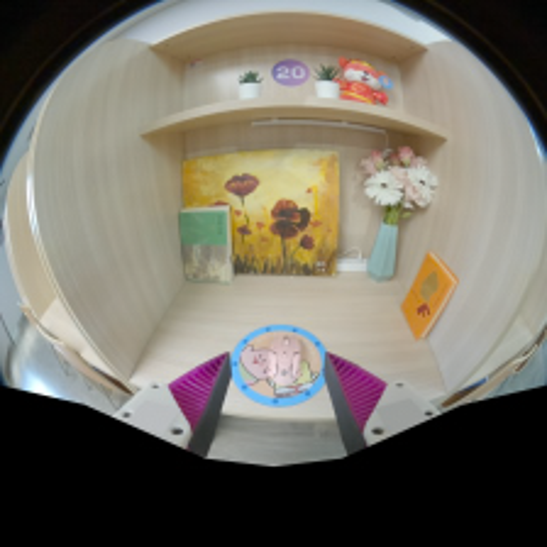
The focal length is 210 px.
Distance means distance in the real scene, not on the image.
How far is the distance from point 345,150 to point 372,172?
0.406 feet

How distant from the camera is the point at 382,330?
1.599 feet

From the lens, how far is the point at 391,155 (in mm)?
487

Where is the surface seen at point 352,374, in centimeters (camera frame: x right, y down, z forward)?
(4.9, 6.3, 11.5)

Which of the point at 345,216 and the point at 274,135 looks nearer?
the point at 274,135

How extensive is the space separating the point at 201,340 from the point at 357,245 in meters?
0.604

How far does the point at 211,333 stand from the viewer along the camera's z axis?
1.682 ft

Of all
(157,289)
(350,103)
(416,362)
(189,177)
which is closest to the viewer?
(350,103)

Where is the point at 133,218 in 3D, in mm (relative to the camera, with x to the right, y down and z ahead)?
(-335, -129, 415)

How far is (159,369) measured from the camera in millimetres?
411

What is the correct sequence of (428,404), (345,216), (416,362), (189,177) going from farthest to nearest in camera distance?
(345,216)
(189,177)
(416,362)
(428,404)

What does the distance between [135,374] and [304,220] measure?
2.069 ft

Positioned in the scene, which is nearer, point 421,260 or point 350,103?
point 350,103

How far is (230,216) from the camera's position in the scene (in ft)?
2.124

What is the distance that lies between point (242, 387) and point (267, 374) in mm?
58

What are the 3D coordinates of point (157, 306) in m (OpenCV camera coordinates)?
(-0.330, 0.095, 0.537)

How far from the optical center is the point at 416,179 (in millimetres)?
421

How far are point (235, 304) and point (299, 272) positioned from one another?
0.749 feet

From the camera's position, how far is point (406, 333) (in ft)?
1.535

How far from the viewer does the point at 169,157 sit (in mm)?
520

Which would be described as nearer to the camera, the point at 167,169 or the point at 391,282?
the point at 167,169

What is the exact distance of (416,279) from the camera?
0.476 m

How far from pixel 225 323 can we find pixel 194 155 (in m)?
0.555
